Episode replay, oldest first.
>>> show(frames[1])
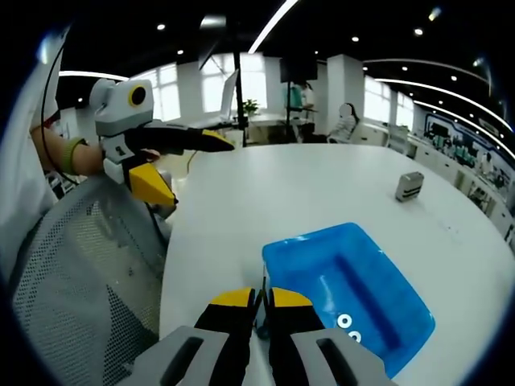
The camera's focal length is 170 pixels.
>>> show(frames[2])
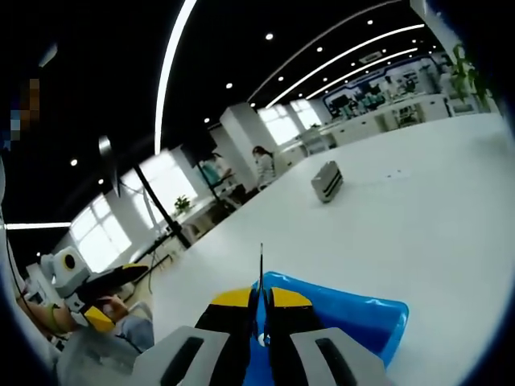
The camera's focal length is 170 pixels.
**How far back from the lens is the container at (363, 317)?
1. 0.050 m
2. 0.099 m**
2.

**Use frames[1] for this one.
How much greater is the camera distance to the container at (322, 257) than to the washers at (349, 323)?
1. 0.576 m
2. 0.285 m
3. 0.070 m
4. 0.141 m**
3.

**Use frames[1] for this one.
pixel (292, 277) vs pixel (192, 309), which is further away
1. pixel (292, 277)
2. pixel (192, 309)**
1.

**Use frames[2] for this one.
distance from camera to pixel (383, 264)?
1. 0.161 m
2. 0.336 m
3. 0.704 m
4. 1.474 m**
1.

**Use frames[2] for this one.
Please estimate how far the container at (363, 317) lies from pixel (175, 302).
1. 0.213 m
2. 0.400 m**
2.

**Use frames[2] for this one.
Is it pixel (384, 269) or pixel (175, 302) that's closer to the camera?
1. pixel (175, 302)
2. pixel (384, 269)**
2.

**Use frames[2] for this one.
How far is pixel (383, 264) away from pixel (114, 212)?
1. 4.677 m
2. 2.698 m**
1.

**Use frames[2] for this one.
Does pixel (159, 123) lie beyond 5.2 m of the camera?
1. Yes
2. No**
2.

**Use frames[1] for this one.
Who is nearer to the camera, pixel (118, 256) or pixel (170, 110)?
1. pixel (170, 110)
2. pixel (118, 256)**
2.

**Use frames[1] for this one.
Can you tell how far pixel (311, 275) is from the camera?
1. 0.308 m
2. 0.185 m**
2.

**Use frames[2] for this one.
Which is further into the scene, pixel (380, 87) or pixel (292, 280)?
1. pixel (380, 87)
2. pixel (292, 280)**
1.

